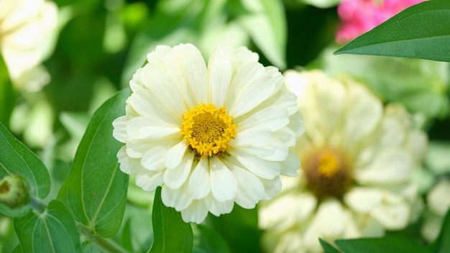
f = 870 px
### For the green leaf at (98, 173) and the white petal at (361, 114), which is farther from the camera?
The white petal

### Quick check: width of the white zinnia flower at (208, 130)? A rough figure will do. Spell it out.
Two inches

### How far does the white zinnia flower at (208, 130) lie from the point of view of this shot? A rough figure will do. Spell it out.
Eleven inches

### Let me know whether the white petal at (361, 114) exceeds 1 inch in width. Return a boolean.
False

